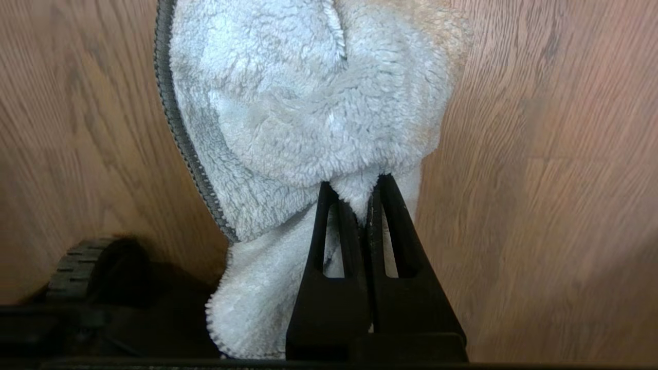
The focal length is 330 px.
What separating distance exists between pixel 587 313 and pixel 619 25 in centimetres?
47.0

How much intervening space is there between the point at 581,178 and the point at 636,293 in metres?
0.273

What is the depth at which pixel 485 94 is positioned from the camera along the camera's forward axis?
40.8cm

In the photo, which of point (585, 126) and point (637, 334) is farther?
point (637, 334)

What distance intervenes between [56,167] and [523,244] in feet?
2.302

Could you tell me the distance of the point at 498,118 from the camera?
42.0cm

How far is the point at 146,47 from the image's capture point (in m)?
0.399

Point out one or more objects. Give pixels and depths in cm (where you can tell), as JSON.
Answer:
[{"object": "cloth", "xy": [308, 113]}, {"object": "floor", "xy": [540, 154], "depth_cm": 44.3}, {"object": "ribbed wheel", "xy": [77, 267], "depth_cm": 41.7}]

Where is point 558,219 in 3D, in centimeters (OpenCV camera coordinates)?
(34.2, 4.9, 49.0)

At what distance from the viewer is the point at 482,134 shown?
42.9 cm

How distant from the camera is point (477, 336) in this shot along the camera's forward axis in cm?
58.7

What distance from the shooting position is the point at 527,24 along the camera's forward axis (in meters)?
0.376

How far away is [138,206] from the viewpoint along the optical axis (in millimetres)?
492

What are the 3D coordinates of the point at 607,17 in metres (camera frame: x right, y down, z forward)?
(0.321, -0.197, 0.376)

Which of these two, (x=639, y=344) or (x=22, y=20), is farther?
(x=639, y=344)

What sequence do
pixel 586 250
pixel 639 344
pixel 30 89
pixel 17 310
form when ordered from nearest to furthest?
pixel 17 310 < pixel 30 89 < pixel 586 250 < pixel 639 344

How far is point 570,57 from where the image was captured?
393 mm

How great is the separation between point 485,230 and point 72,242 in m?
0.646
